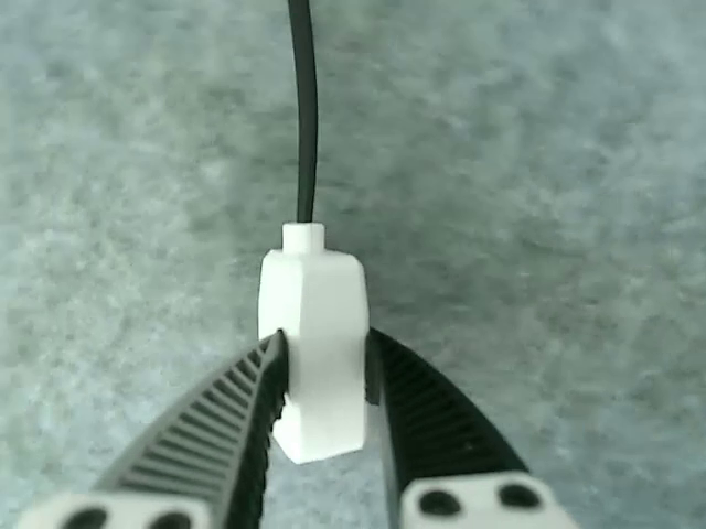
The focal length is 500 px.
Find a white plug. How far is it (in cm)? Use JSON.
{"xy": [314, 291], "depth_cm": 11.7}
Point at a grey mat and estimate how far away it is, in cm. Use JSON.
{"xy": [552, 165], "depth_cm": 12.6}
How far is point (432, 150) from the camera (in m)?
0.130
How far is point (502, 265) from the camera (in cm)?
13.1
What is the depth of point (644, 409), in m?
0.132
